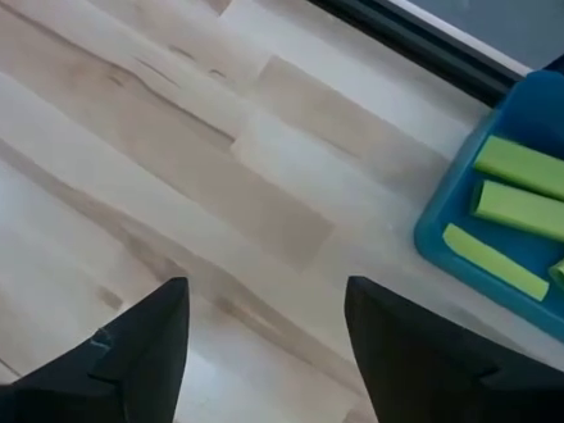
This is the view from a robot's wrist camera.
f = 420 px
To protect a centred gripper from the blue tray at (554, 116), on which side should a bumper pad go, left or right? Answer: right
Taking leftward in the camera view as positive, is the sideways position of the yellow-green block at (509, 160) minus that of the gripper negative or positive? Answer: negative
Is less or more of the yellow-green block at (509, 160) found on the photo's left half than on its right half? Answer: less
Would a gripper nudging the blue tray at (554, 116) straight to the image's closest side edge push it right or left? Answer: right
